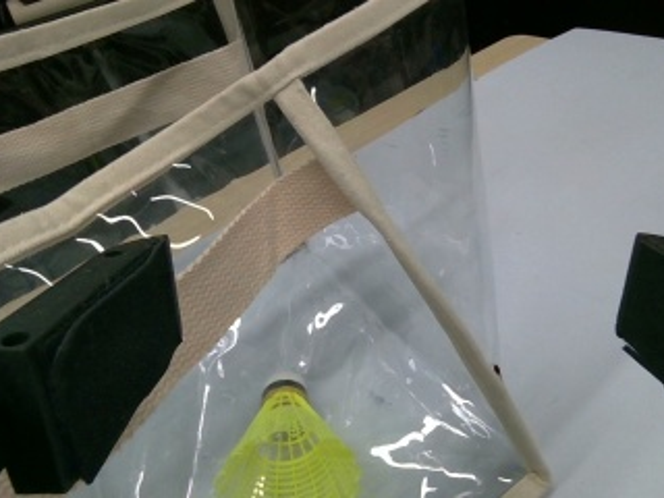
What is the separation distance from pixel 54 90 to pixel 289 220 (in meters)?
0.152

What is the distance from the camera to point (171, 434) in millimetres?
275

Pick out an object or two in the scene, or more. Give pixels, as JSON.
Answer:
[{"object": "shuttlecock", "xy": [285, 453]}]

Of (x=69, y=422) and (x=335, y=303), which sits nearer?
(x=69, y=422)

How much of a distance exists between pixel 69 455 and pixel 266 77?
11.9cm

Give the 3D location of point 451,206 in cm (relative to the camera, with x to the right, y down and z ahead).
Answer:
(10.0, -3.5, 36.9)

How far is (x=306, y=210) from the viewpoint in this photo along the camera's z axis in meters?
0.168

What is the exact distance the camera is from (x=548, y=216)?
1.096 ft

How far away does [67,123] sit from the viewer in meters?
0.243

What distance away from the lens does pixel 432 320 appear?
29.0 centimetres

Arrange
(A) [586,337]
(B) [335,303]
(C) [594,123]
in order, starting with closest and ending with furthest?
(A) [586,337] < (B) [335,303] < (C) [594,123]

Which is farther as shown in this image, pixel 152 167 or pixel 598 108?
pixel 598 108

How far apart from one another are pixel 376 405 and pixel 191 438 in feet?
0.362

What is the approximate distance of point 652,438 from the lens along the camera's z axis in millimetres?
207

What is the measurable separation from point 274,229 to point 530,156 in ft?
1.028

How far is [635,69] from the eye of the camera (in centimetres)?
46.2

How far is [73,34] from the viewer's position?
0.196 meters

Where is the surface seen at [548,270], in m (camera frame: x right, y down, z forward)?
(0.149, 0.015, 0.297)
